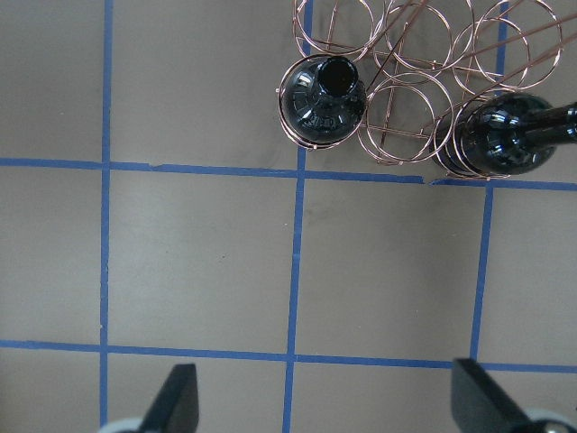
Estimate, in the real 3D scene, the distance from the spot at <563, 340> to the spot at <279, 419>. 38.5 centimeters
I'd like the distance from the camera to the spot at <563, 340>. 53.8 centimeters
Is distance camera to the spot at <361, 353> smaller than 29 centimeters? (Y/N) N
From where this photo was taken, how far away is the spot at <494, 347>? 54.0 centimeters
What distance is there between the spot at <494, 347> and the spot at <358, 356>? 17.7 centimeters
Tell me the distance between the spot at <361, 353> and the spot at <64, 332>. 38.9 centimeters
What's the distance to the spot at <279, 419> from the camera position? 55.2 centimeters
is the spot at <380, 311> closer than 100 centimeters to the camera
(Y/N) Y
